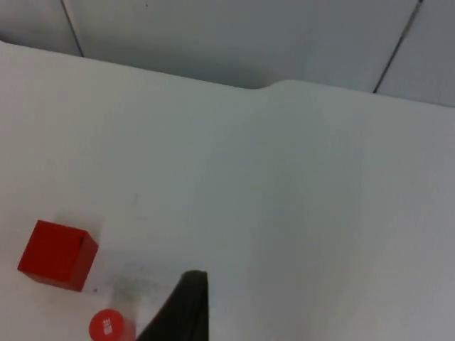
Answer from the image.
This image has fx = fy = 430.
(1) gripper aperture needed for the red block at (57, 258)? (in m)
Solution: Approx. 0.065 m
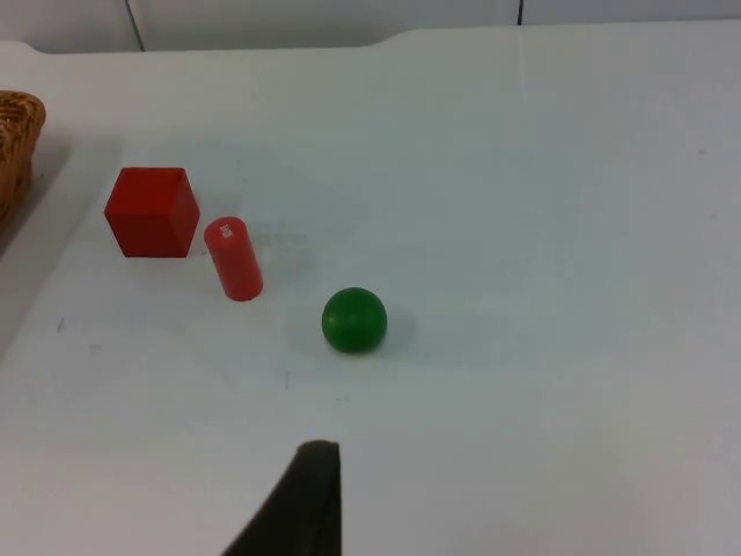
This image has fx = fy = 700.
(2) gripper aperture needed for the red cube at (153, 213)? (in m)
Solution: Approx. 0.073 m
